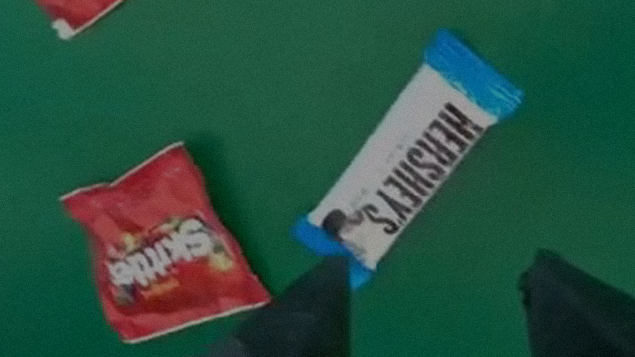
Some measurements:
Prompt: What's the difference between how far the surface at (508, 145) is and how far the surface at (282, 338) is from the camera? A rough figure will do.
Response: 5in

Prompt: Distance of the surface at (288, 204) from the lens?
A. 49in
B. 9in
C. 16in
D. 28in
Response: B.

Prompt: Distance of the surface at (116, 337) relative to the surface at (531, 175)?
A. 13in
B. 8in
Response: B.

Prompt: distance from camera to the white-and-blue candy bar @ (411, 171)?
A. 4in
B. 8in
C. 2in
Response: B.

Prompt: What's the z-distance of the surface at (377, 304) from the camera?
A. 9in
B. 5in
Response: A.

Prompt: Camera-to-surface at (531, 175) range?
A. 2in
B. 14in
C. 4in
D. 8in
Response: D.

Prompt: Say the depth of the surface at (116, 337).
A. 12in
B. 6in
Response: A.

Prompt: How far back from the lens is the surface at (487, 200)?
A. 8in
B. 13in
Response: A.

